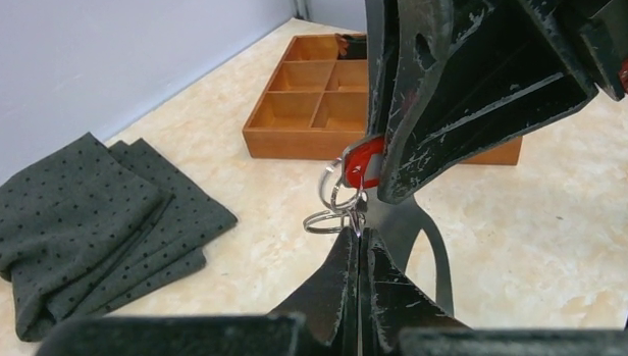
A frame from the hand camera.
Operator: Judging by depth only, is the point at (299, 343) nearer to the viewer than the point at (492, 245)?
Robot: yes
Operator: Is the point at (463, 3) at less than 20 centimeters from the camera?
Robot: yes
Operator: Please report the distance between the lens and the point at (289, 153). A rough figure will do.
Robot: 59 centimeters
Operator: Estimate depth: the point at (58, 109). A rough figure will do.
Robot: 67 centimeters
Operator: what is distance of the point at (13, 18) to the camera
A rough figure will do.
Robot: 59 centimeters
